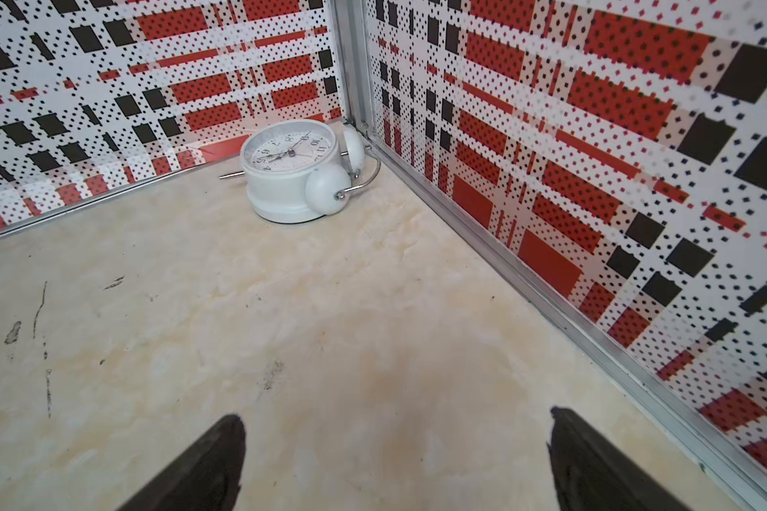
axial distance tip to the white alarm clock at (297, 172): 25.6cm
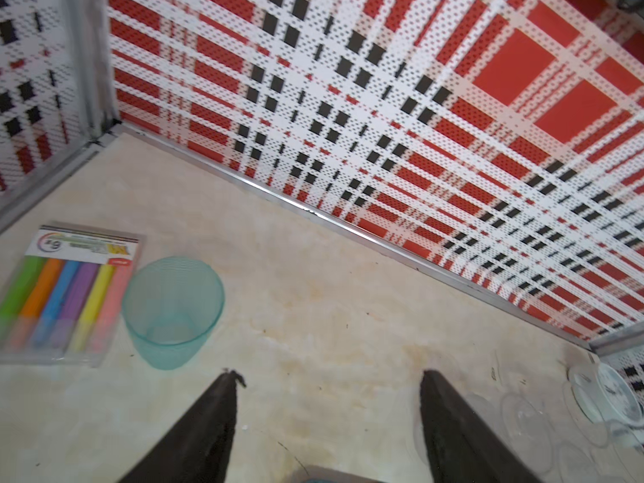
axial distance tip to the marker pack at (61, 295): 17.4cm
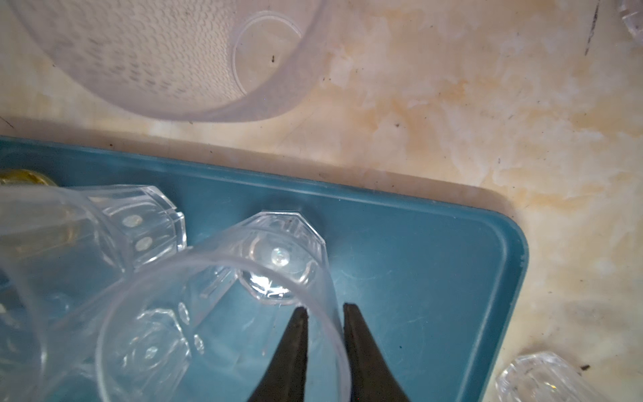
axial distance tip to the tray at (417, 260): 6.5cm
